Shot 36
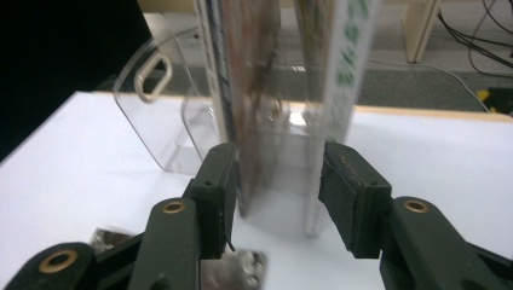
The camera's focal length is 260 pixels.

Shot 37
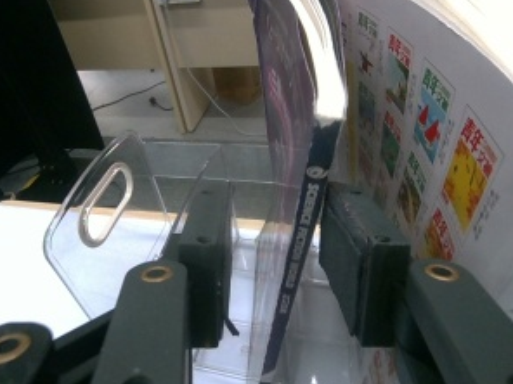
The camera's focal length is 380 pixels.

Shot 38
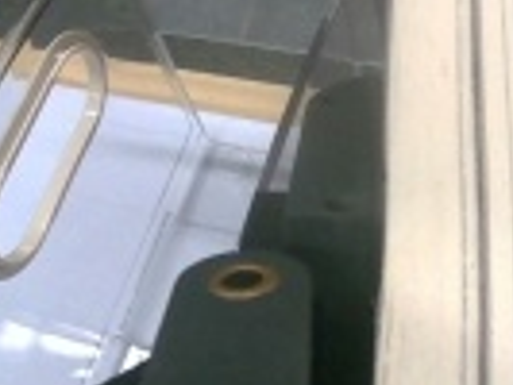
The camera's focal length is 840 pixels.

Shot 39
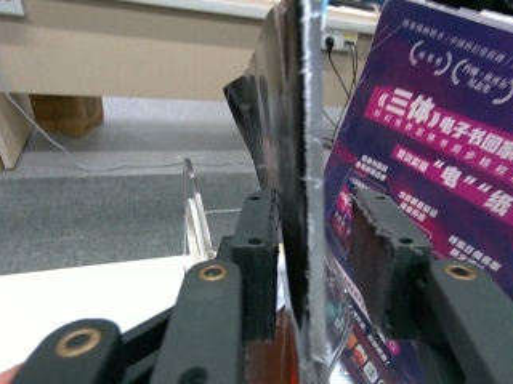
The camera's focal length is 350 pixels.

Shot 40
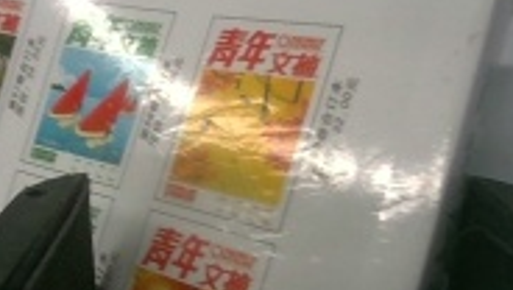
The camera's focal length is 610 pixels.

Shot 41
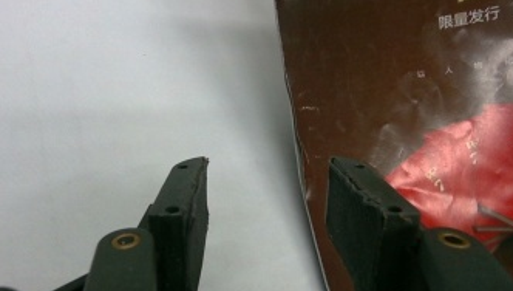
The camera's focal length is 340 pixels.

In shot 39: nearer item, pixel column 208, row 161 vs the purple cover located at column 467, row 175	the purple cover located at column 467, row 175
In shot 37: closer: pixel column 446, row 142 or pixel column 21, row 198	pixel column 446, row 142
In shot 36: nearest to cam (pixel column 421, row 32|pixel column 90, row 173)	pixel column 90, row 173
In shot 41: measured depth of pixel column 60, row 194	12.7 centimeters
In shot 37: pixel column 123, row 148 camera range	32.3 centimeters
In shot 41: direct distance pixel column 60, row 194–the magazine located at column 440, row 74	16.4 centimeters
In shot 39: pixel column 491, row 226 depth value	17.6 centimeters
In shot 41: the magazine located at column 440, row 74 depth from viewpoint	14.8 centimeters
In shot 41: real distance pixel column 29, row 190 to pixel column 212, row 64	12.5 centimeters
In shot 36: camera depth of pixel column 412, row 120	37.7 centimeters
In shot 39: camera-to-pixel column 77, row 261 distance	116.2 centimeters
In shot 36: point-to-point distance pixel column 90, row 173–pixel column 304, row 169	32.6 centimeters
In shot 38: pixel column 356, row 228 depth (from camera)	7.5 centimeters
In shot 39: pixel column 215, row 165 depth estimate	173.7 centimeters
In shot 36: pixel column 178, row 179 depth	36.9 centimeters
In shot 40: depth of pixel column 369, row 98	9.3 centimeters
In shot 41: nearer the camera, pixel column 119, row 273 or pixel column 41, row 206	pixel column 119, row 273
